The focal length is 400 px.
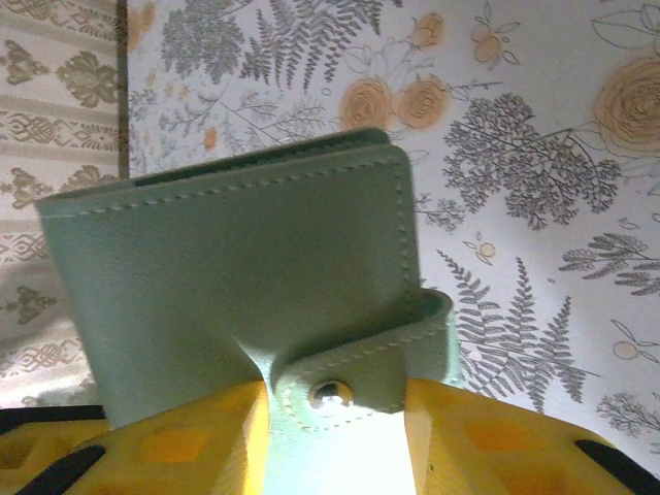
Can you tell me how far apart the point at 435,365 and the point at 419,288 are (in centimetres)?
1.9

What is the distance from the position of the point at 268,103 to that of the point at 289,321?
0.265 meters

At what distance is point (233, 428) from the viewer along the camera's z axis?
6.9cm

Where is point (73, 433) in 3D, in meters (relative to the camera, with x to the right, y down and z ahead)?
(-0.073, 0.052, 0.112)

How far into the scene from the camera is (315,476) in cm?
9.8

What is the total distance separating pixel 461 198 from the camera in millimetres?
218

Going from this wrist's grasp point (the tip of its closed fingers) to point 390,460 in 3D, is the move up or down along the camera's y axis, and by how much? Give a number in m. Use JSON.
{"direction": "down", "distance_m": 0.018}

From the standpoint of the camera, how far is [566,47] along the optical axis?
0.592ft

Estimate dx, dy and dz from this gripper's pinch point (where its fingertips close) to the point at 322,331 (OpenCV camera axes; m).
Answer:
(-0.004, -0.017, -0.005)

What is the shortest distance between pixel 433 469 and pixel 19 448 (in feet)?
0.365

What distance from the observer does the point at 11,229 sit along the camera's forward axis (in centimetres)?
47.1

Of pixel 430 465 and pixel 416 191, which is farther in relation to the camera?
pixel 416 191

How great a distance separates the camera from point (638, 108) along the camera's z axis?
165mm

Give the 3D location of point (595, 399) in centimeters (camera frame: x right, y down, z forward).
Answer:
(12.0, 7.0, 18.2)

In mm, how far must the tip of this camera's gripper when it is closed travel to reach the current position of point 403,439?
20

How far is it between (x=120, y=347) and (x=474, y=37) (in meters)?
0.214

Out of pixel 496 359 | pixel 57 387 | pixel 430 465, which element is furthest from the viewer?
pixel 57 387

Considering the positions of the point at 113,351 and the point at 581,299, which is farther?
the point at 581,299

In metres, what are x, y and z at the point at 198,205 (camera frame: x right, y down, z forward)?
(-0.026, -0.008, 0.077)

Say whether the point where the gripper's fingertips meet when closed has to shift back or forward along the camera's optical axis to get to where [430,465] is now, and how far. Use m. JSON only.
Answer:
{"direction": "back", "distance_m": 0.019}

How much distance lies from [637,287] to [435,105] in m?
0.132

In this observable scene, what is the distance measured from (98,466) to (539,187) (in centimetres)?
19.8

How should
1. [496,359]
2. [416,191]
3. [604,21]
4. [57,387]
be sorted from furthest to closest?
[57,387], [416,191], [496,359], [604,21]

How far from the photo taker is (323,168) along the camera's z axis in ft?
0.259

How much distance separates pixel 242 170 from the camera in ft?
0.254

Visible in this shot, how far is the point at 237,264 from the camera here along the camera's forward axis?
0.267 feet

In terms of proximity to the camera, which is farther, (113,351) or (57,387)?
(57,387)
